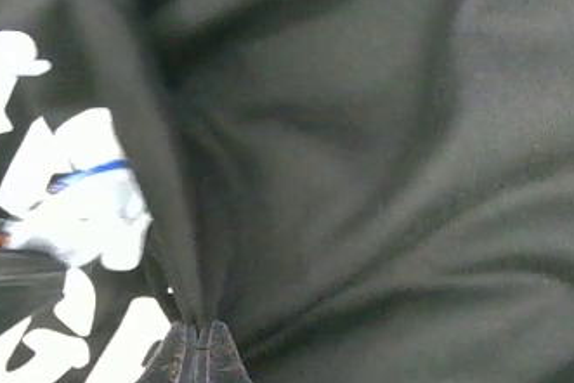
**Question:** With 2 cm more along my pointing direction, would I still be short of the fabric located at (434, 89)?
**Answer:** yes

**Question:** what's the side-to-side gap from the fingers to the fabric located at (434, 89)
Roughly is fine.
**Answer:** 0.05 m right

